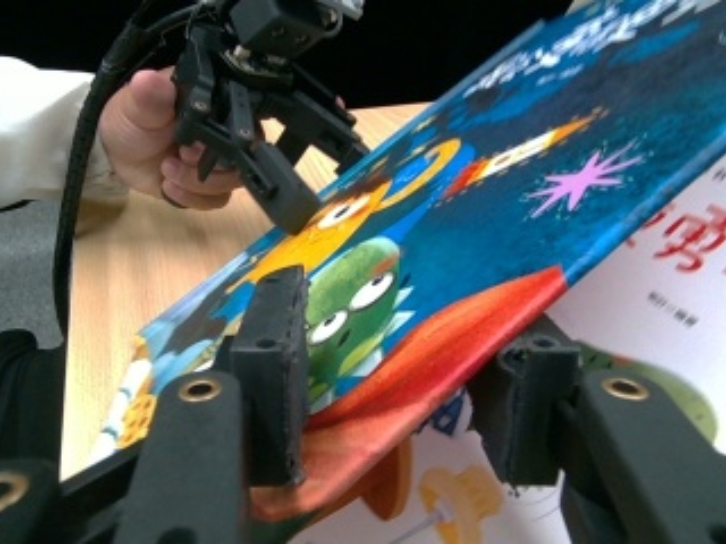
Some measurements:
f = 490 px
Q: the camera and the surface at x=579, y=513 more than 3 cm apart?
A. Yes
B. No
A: A
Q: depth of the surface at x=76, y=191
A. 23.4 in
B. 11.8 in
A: B
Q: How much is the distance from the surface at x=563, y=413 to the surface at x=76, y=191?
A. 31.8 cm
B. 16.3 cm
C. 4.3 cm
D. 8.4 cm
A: A
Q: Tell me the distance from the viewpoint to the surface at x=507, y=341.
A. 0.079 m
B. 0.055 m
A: A
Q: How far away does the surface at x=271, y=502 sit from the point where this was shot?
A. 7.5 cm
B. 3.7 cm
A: A
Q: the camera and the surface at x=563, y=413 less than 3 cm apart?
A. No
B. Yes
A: A
